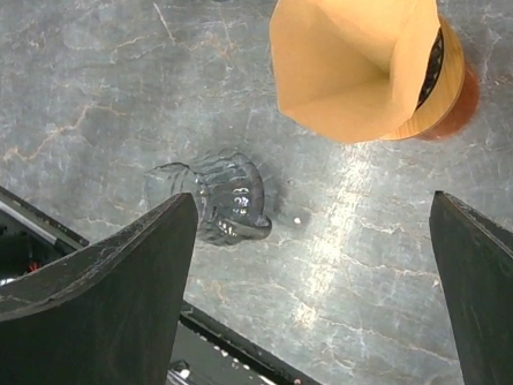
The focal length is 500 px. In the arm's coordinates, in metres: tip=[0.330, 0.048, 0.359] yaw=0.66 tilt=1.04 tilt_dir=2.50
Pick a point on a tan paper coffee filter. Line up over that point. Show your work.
Tan paper coffee filter: at (355, 17)
Spot straight below the gripper: (471, 194)
Gap right in the picture ~ -0.043 m
Gap up in the picture ~ 0.117 m
Picture right, in the arm's axes = (cos(yaw), sin(yaw)) = (cos(0.66), sin(0.66)) = (0.790, 0.613)
Picture up, in the arm's axes = (-sin(yaw), cos(yaw)) = (-0.613, 0.790)
Move = gap right * picture right + gap up * picture up = -0.043 * (0.790, 0.613) + 0.117 * (-0.613, 0.790) = (-0.106, 0.066) m
Goal = tip + move = (0.330, 0.048) + (-0.106, 0.066) = (0.224, 0.114) m
Distance to move = sqrt((-0.106)**2 + 0.066**2) = 0.125 m
Lined up already (within 0.02 m)? 0.125 >= 0.02, so no
